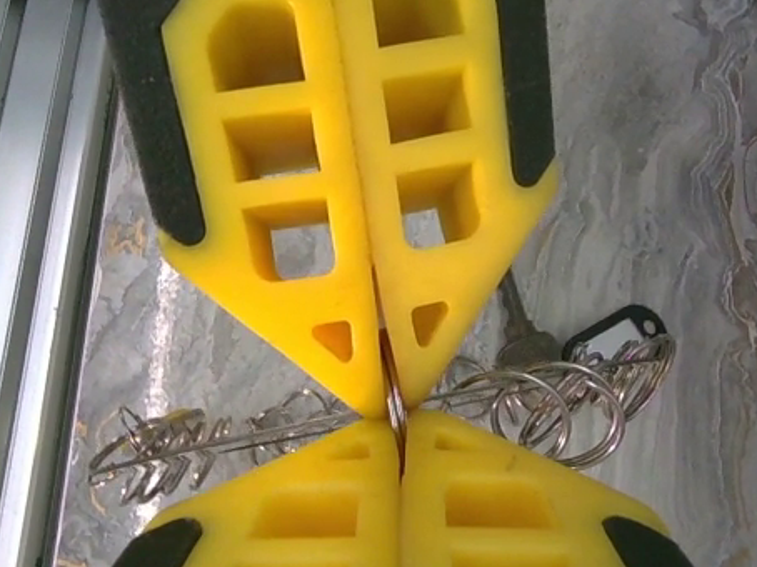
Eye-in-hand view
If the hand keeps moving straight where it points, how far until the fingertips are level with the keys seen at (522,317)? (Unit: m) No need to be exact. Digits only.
0.14

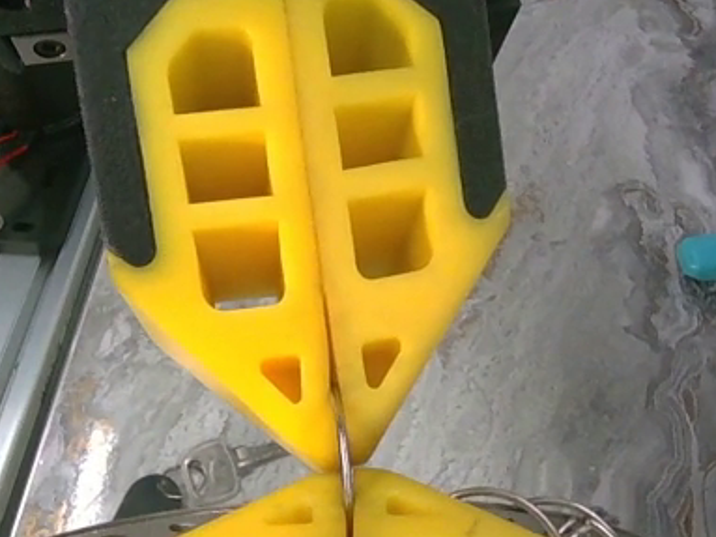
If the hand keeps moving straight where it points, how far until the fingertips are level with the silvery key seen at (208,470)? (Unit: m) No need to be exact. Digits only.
0.15

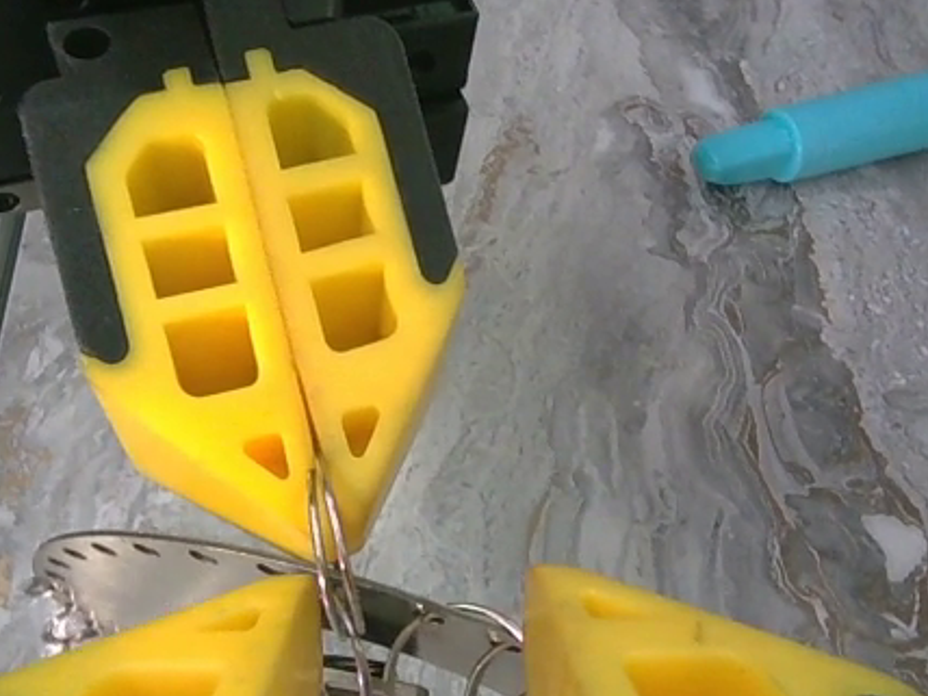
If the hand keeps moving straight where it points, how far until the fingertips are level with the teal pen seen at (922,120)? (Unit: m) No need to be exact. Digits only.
0.28

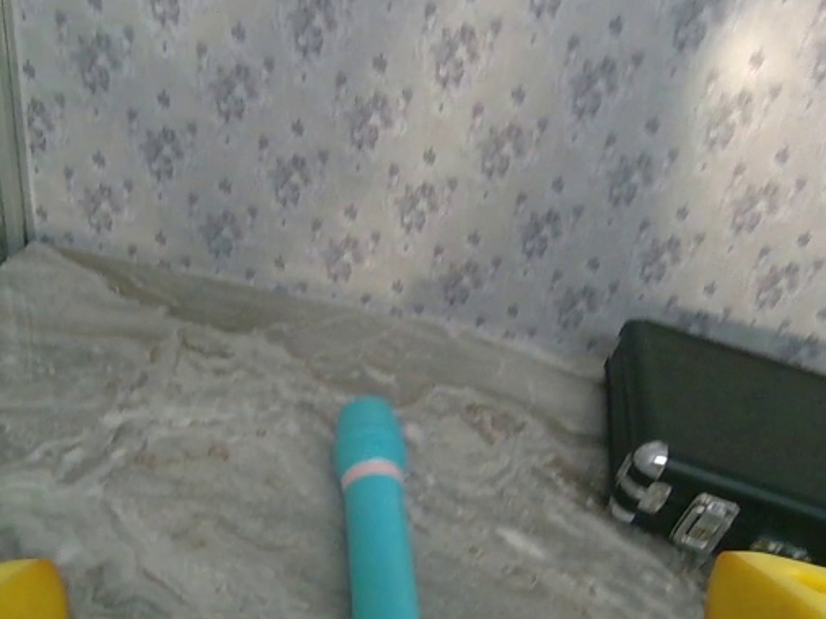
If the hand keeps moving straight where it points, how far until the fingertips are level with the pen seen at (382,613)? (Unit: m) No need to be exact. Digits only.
0.15

